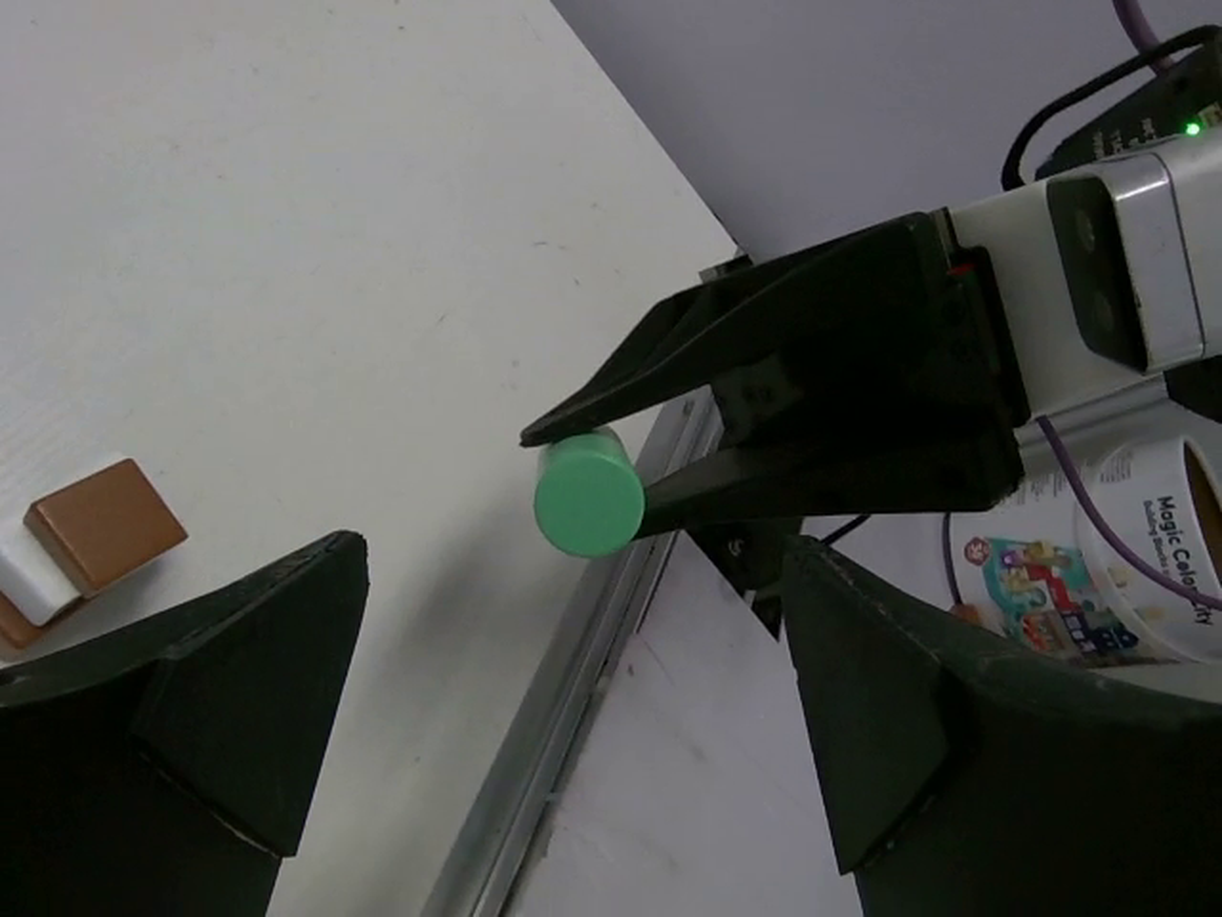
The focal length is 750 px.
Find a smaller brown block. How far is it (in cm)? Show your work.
Location: (107, 524)
Edge pixels: (78, 482), (131, 570)
Span in the image = √((131 − 78)² + (570 − 482)²) = 103 px
Physical span ≈ 2.9 cm
Distance from the camera = focal length × physical span ÷ span in the image = 750 × 2.9 ÷ 103 = 21.1 cm
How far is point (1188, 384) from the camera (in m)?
0.159
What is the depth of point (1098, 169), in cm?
15.2
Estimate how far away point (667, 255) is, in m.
0.619
